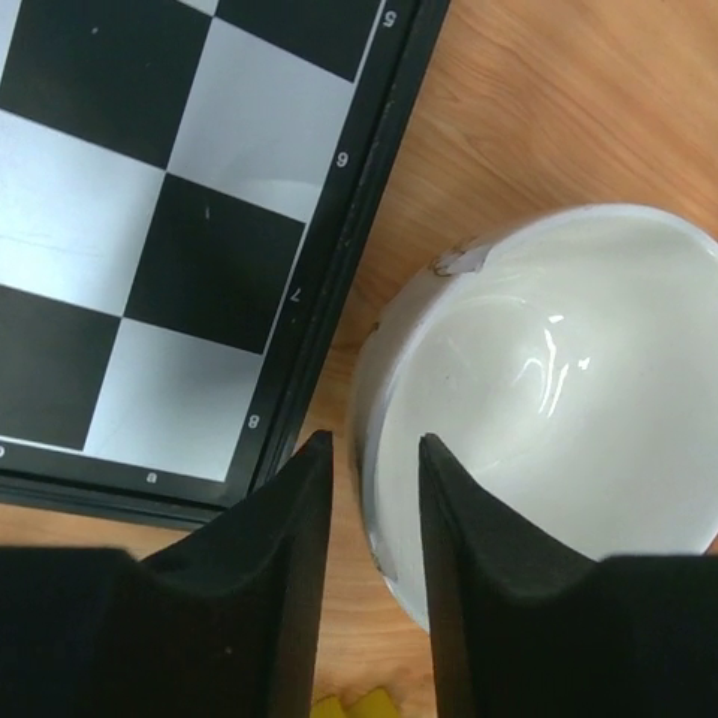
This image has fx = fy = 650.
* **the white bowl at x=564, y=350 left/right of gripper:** right
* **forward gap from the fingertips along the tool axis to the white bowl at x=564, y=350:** 4.9 centimeters
